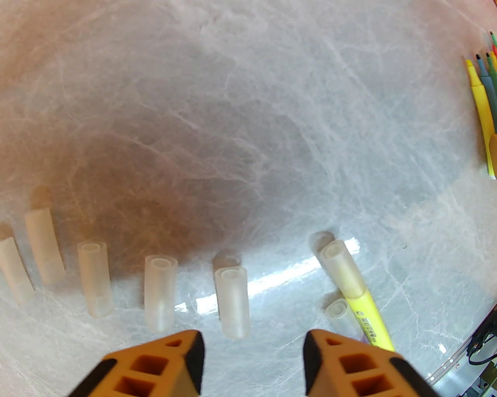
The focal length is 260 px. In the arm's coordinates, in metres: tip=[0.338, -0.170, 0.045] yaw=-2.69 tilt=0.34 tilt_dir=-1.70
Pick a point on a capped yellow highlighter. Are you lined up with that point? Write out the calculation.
Capped yellow highlighter: pixel (366, 318)
Going straight down, the gripper lands at: (219, 285)
Error right in the image ≈ 0.092 m
Error up in the image ≈ -0.033 m
Image right, in the arm's axes = (cos(yaw), sin(yaw)) = (cos(-2.69), sin(-2.69)) = (-0.900, -0.436)
Image up, in the arm's axes = (-sin(yaw), cos(yaw)) = (0.436, -0.900)
Move = error right × image right + error up × image up = 0.092 × (-0.900, -0.436) + (-0.033) × (0.436, -0.900) = (-0.097, -0.010) m
New position = tip + move = (0.338, -0.170) + (-0.097, -0.010) = (0.241, -0.180) m
Length of the move = √((-0.097)² + (-0.010)²) = 0.098 m
Lined up (within 0.02 m)? 0.098 ≥ 0.02, so no
